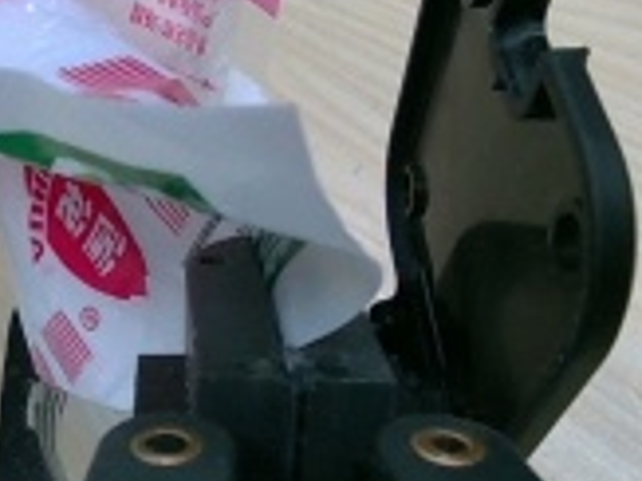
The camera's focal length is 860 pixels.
- Farther one, point (x=309, y=305) or point (x=407, y=210)? Format: JSON
- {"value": "point (x=407, y=210)"}
- Farther one, point (x=549, y=352) or point (x=356, y=214)? Format: JSON
- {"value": "point (x=356, y=214)"}
- Farther one, point (x=513, y=92) or point (x=100, y=333)? Format: JSON
- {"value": "point (x=100, y=333)"}
- Tell me if point (x=616, y=380) is nearer to the camera than 50 centimeters. Format: JSON
- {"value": true}
- Not the pixel distance, the real one: how far is point (x=616, y=380) from point (x=549, y=352) (cm)? Format: JSON
- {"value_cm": 18.1}
- Distance from point (x=407, y=210) to point (x=309, y=305) (cm)? Format: JSON
- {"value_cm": 7.8}
